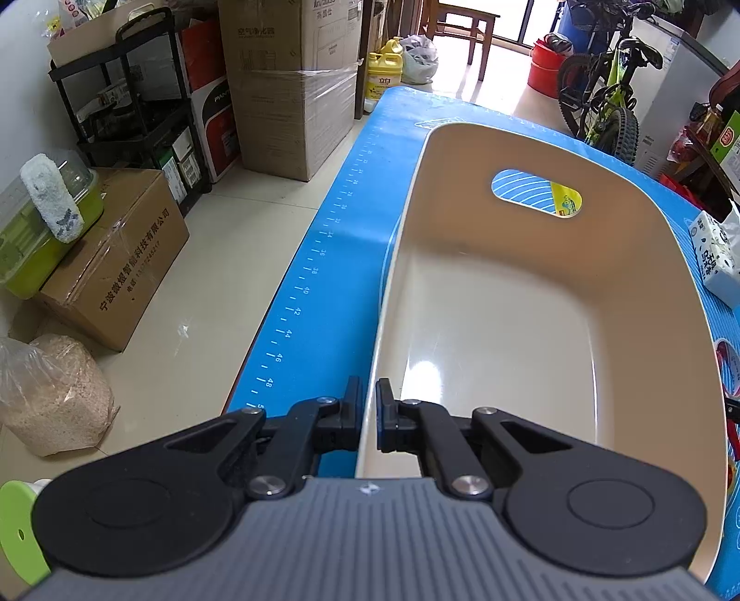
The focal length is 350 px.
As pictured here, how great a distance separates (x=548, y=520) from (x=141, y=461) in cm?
8.1

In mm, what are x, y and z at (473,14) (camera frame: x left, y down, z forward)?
(-532, -1508, 1271)

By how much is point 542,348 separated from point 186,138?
978 millimetres

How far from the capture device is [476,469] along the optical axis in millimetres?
63

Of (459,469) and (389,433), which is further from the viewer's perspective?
(389,433)

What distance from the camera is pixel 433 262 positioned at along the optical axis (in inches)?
11.40

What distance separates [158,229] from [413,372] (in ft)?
2.519

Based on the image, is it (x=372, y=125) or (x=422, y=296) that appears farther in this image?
(x=372, y=125)

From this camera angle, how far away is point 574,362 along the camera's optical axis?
251mm

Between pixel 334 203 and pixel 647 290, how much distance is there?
29.3 cm

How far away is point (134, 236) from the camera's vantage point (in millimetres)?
639

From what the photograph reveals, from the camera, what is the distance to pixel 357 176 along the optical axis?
0.350 meters

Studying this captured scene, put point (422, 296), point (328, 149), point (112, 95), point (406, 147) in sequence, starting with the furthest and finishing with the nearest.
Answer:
1. point (328, 149)
2. point (112, 95)
3. point (406, 147)
4. point (422, 296)

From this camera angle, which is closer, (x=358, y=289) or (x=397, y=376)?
(x=397, y=376)

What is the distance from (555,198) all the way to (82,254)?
0.849 meters

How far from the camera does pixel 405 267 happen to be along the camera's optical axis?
276 mm

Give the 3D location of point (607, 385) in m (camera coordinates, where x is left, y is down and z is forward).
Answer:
(-0.196, 0.069, 0.231)

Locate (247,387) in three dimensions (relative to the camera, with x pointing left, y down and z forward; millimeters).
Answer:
(87, 59, 225)

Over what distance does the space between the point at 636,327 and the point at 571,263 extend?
9.0 cm

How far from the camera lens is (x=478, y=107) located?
46.4cm

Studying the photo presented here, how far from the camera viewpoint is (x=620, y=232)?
23.2 cm

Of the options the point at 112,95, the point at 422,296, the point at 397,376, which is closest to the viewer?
the point at 397,376

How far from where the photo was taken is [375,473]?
0.195 m
